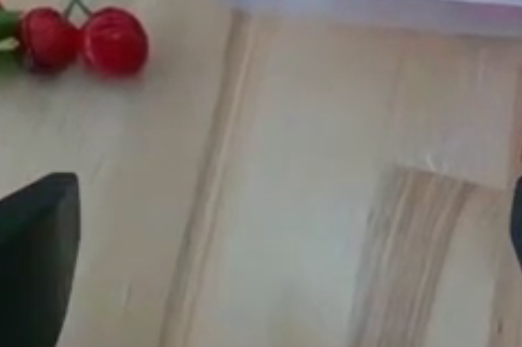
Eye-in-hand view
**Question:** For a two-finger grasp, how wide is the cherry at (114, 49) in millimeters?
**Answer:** 21 mm

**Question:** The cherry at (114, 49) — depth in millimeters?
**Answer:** 232 mm

